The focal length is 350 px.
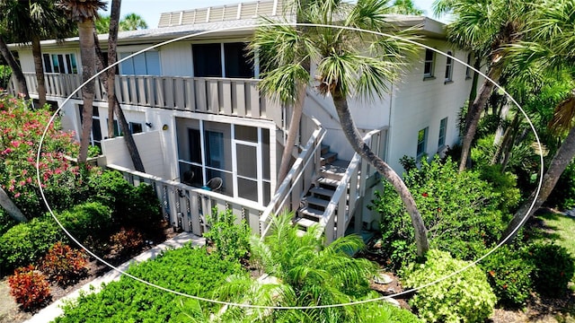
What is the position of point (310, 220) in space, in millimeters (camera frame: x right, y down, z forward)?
(586, 1504, 8945)

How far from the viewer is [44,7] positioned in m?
14.8

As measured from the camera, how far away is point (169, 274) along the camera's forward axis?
19.5 ft

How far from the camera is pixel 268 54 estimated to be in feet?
22.2

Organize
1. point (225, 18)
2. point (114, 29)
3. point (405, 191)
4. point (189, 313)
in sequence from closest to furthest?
1. point (189, 313)
2. point (405, 191)
3. point (114, 29)
4. point (225, 18)

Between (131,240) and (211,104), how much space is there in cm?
476

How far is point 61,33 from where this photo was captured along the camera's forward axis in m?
15.9

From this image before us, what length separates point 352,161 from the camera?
830 centimetres

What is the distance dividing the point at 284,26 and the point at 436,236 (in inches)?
219

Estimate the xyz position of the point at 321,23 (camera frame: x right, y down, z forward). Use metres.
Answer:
(0.59, -2.41, 6.12)

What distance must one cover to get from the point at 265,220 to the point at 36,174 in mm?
6199

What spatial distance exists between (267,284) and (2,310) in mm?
5446

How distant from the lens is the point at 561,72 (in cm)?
691

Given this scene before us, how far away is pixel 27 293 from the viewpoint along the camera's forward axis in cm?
650

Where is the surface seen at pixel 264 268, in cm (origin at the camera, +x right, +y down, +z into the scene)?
(-38, 176, 575)

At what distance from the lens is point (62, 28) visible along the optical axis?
15781 mm

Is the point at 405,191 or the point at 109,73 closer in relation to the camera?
the point at 405,191

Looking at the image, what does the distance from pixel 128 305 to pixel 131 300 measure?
0.11m

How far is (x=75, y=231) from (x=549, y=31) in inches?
417

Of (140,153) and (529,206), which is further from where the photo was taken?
(140,153)

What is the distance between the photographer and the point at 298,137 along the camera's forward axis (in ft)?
32.9

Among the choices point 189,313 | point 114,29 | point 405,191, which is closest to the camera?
point 189,313

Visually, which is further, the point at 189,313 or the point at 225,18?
the point at 225,18
